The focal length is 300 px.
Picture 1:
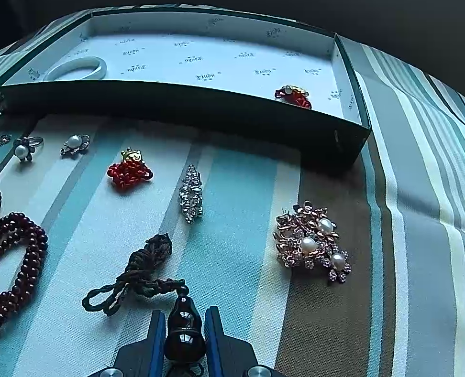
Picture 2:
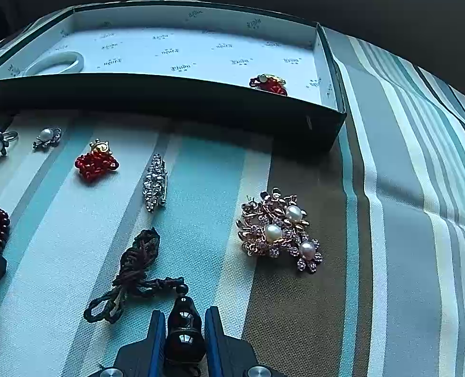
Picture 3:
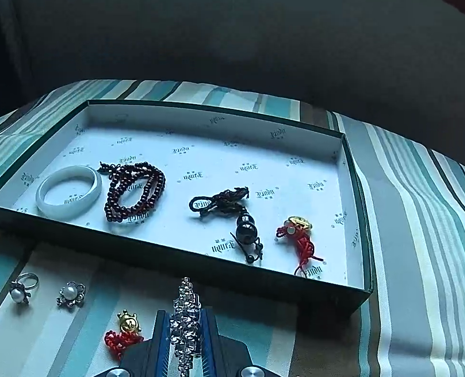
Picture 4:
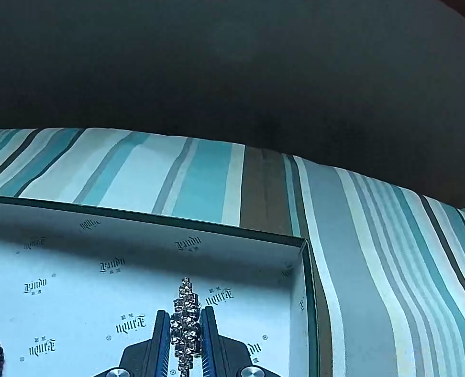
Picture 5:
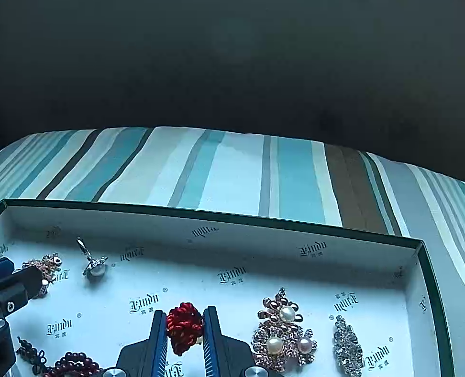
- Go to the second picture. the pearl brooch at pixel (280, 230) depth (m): 0.140
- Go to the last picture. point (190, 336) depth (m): 0.105
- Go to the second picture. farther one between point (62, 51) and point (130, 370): point (62, 51)
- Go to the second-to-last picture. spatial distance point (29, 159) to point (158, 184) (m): 0.198
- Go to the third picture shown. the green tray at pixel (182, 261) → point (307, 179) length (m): 0.174
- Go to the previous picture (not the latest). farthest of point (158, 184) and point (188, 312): point (158, 184)
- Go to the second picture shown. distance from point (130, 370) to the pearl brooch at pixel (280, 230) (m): 0.094
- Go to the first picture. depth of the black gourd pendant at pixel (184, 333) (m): 0.103
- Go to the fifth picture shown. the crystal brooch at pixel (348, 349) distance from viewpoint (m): 0.136
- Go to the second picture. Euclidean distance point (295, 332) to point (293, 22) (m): 0.337
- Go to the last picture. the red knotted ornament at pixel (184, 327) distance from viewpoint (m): 0.105
